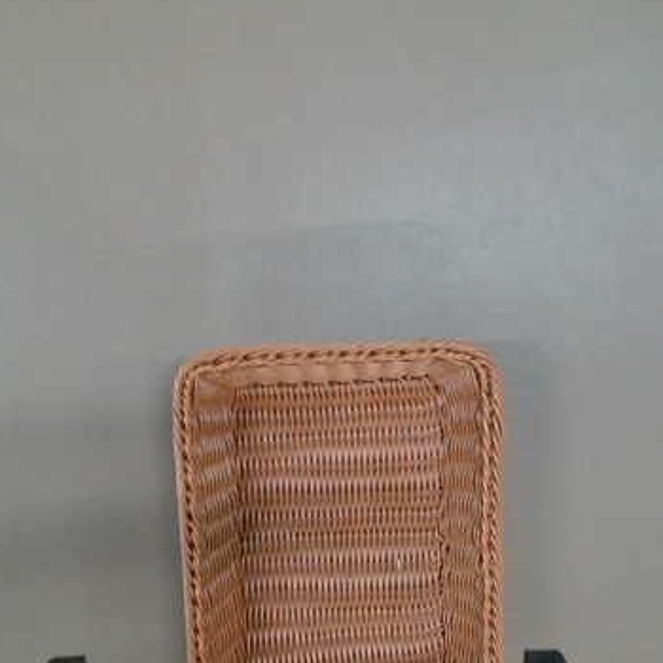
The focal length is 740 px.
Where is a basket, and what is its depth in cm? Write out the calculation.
Location: (338, 466)
Endpoints: (184, 562), (498, 553)
Apparent span = √((498 - 184)² + (562 - 553)²) = 314 px
Actual span ≈ 23.8 cm
Depth = focal length × actual span / apparent span = 740 × 23.8 / 314 = 56.1 cm
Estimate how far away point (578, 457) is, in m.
0.610
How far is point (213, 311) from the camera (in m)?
0.591
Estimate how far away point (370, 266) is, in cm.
58.8
